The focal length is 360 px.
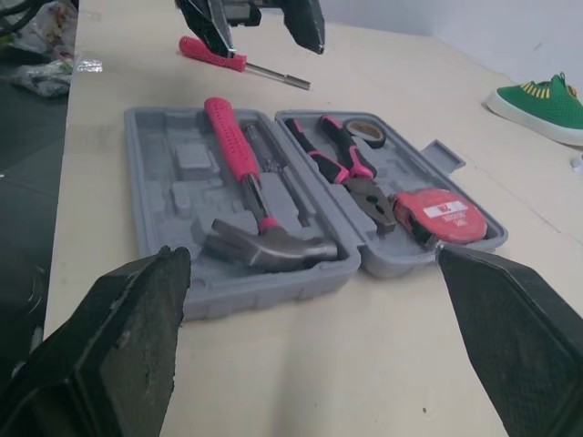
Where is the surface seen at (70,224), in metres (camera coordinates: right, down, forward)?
(-0.129, 0.004, 0.206)

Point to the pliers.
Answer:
[351,168]

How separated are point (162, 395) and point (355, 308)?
5.78 inches

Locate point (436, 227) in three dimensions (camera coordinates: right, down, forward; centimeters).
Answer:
(9.8, 0.6, 24.4)

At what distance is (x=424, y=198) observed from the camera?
26.8 centimetres

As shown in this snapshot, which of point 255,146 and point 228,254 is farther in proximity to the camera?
point 255,146

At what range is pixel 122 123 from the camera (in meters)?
0.301

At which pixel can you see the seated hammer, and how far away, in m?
[235,155], 0.260 m

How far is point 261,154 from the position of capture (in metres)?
0.288

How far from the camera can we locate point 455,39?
84.1cm

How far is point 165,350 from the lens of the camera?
3.04 inches

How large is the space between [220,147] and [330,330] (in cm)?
16.3

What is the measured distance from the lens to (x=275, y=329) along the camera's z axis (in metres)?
0.185

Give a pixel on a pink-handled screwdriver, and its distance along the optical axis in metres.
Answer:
[192,48], 0.444 metres

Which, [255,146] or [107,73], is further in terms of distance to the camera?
[107,73]

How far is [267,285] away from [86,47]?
15.41 inches

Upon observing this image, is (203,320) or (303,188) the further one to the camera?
(303,188)

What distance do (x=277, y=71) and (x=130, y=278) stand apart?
0.456 m

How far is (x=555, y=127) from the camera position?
1.665ft

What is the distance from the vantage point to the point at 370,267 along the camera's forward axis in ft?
0.724
